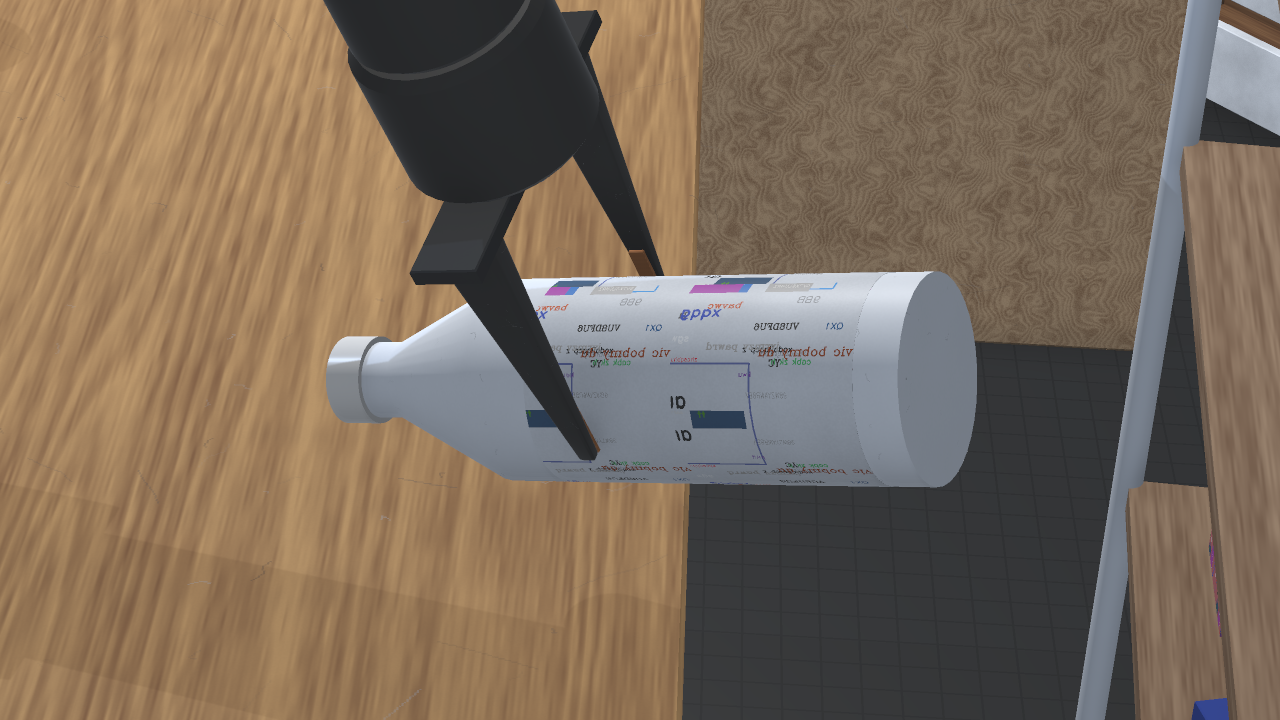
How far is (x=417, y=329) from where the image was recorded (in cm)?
125.3

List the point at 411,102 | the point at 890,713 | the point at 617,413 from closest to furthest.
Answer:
the point at 411,102 → the point at 617,413 → the point at 890,713

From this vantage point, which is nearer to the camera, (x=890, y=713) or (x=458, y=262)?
(x=458, y=262)

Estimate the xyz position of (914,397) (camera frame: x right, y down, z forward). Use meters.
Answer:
(0.085, 0.012, 0.955)

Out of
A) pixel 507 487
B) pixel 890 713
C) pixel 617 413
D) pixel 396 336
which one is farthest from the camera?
pixel 890 713

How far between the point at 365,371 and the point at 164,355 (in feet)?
0.647

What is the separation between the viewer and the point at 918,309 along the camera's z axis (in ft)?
3.145

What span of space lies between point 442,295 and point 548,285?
26.0cm

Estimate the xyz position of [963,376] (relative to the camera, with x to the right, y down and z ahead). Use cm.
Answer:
(10.4, 0.5, 99.3)

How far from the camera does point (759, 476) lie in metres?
0.986

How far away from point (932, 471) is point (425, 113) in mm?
198

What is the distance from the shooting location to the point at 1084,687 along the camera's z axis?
2.129 m

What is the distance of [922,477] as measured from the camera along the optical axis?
96.1 cm

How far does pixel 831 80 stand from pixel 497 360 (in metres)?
1.592

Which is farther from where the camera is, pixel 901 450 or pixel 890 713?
pixel 890 713

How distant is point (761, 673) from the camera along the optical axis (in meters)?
2.292

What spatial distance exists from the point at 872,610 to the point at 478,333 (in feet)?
4.543

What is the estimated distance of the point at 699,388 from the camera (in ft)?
3.194

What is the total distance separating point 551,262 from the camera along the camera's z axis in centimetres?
130.4

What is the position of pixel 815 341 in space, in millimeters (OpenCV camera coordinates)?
(54, -6, 958)

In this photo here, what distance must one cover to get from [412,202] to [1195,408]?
141.3cm

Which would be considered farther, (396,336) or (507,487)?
(396,336)

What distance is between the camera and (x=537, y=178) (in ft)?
3.027
